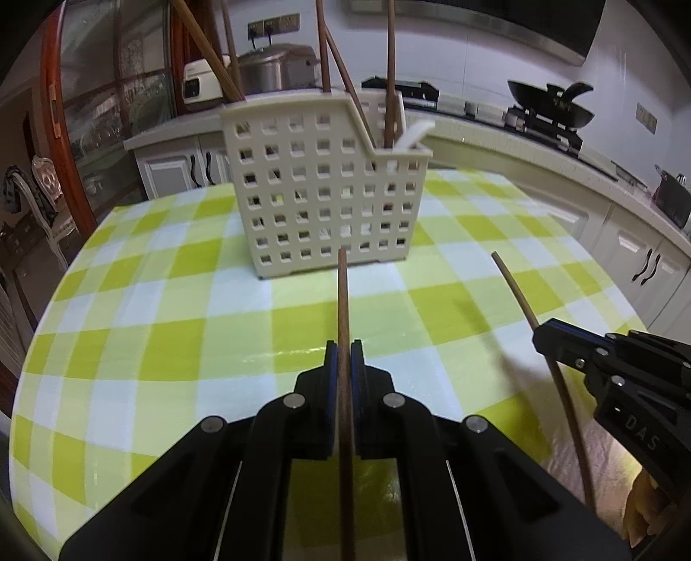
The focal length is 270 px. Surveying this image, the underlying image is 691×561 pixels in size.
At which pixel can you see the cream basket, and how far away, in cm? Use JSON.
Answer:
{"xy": [319, 185], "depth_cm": 17.7}

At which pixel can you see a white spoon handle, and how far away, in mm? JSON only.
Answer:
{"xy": [417, 131], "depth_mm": 186}

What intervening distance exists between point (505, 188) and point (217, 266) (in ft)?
1.610

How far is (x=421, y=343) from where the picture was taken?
18.5 cm

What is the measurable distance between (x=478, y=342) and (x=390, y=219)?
122 millimetres

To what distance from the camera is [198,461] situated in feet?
0.163

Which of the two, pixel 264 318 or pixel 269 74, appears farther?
pixel 269 74

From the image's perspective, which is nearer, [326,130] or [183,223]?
[326,130]

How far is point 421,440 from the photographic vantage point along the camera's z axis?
6.1cm

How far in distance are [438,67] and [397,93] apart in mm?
897

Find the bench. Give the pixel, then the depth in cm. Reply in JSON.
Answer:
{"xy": [130, 328], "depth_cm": 18.3}

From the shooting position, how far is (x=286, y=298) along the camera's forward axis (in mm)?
214

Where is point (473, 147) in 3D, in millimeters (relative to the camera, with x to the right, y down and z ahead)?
(260, -276, 442)

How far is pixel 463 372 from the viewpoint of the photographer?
167mm

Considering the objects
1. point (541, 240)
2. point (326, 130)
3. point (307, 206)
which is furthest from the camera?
point (541, 240)

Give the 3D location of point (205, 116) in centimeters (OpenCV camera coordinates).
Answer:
(-40.6, -49.1, 58.7)

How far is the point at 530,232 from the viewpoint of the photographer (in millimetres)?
306

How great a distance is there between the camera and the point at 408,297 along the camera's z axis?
0.715 feet

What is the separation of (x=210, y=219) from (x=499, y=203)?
43.1 cm

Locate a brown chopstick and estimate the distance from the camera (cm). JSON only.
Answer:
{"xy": [344, 311], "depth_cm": 14.9}

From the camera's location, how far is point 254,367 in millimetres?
169
